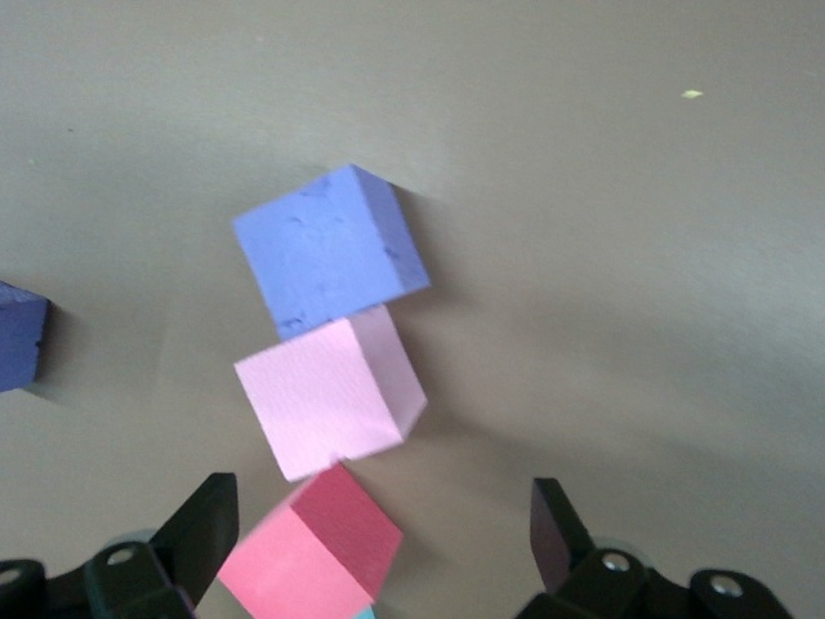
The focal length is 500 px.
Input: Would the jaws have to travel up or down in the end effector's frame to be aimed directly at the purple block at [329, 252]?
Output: It's up.
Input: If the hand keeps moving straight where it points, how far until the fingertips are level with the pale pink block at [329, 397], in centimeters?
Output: About 5.8 centimeters, forward only.
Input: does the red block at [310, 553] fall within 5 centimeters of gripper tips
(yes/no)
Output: No
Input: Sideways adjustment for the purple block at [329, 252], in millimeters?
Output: It's 27 millimeters left.
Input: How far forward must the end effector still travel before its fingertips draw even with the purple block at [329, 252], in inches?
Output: About 2.2 inches, forward only.
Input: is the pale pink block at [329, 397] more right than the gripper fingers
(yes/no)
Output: No
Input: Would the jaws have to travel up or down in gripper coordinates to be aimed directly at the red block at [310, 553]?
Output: It's down in the gripper's frame.
